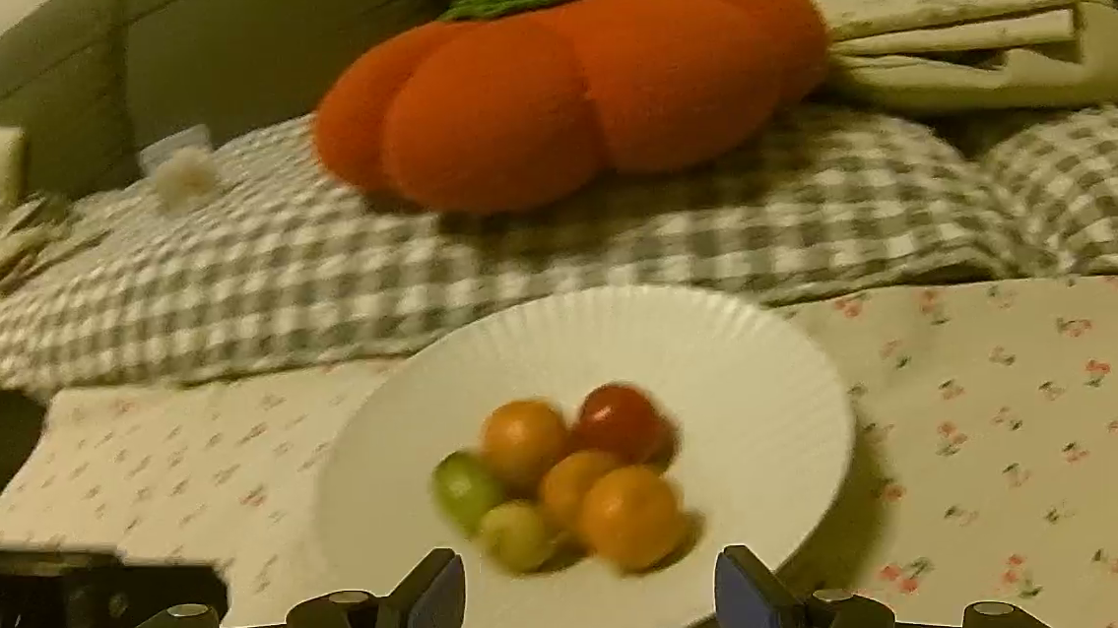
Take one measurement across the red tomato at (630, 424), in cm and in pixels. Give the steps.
Actual size: about 3.9 cm
Endpoints: (580, 408), (670, 437)
Size in the image = sqrt((670 - 580)^2 + (437 - 408)^2) = 95 px
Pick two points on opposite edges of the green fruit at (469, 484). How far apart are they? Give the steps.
Actual size: about 2.4 cm
Endpoints: (443, 510), (487, 469)
Size in the image = sqrt((487 - 443)^2 + (510 - 469)^2) = 60 px
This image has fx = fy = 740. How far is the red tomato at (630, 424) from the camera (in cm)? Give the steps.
Depth = focal length * actual size / size in the image = 740 * 3.9 / 95 = 30.4 cm
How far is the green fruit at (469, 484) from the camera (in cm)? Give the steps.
Depth = focal length * actual size / size in the image = 740 * 2.4 / 60 = 29.6 cm
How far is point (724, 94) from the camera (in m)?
0.373
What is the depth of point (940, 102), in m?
0.483
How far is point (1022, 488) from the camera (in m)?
0.253
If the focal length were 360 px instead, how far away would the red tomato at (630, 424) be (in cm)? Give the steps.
Depth = focal length * actual size / size in the image = 360 * 3.9 / 95 = 14.8 cm
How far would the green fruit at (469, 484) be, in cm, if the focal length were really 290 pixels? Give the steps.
Depth = focal length * actual size / size in the image = 290 * 2.4 / 60 = 11.6 cm
